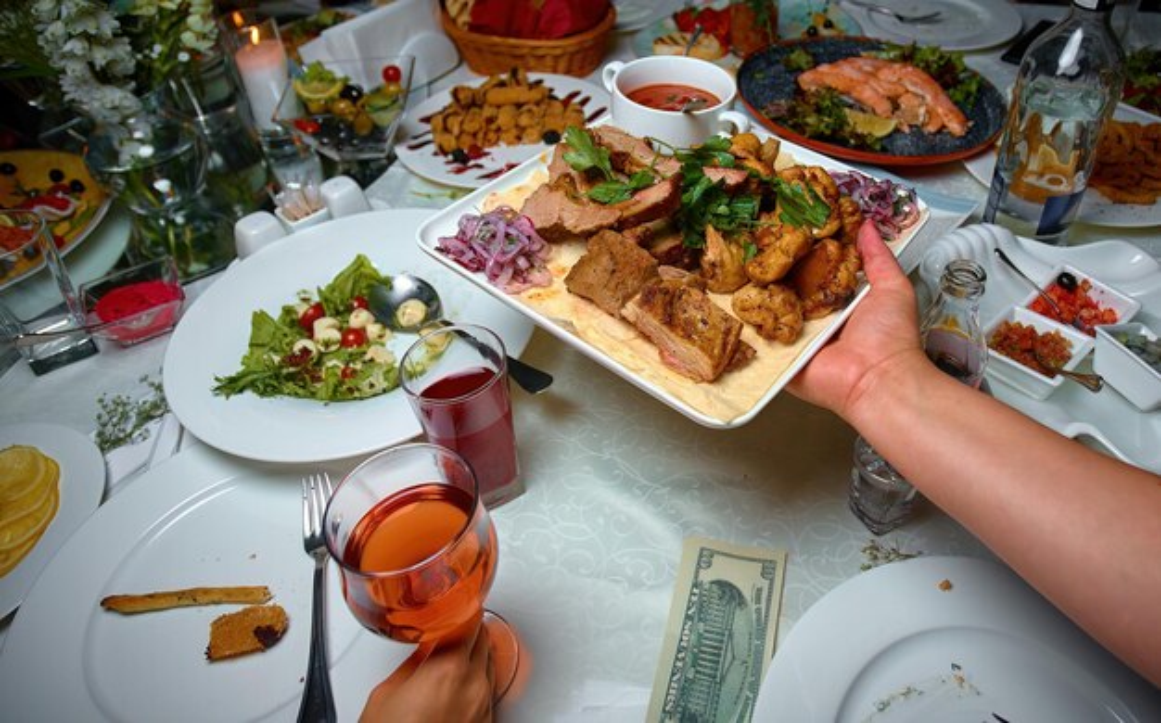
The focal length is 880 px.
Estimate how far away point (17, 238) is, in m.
0.696
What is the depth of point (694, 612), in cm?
51.8
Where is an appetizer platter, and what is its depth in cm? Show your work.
Pixel: (677, 269)
Edges: (418, 240), (896, 254)
Size in the image = √((896 − 418)² + (254 − 240)²) = 478 px
Real size ≈ 31.9 cm
Depth = focal length × real size ÷ size in the image = 880 × 31.9 ÷ 478 = 58.7 cm
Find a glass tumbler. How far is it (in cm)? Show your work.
Pixel: (466, 403)
Edges: (434, 329), (507, 501)
Size in the image = √((507 − 434)² + (501 − 329)²) = 187 px
Real size ≈ 11.9 cm
Depth = focal length × real size ÷ size in the image = 880 × 11.9 ÷ 187 = 56.0 cm
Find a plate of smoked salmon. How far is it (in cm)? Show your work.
Pixel: (872, 101)
Edges: (739, 80), (1004, 119)
Size in the image = √((1004 − 739)² + (119 − 80)²) = 268 px
Real size ≈ 27.7 cm
Depth = focal length × real size ÷ size in the image = 880 × 27.7 ÷ 268 = 91.0 cm
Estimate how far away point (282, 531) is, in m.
0.561
